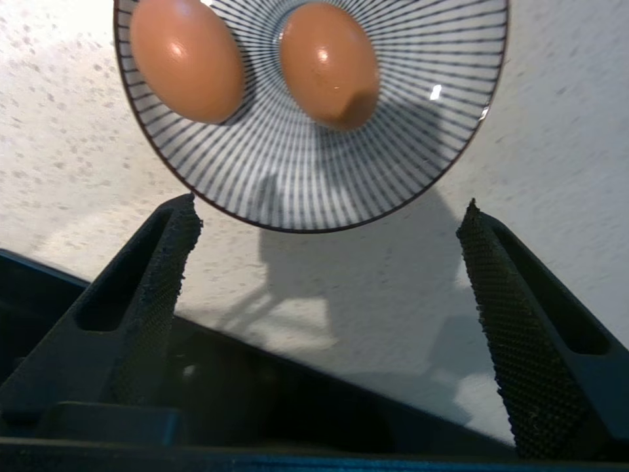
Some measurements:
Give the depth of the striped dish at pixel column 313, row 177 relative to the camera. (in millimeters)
Roughly 239 mm.
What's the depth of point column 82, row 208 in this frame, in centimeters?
Roughly 23.5 cm.
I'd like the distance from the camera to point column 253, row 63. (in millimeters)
Roughly 219 mm.
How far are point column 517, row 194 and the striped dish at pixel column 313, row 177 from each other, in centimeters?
Roughly 13.7 cm.
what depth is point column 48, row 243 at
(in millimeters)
Roughly 239 mm.
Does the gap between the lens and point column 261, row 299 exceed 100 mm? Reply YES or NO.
YES.
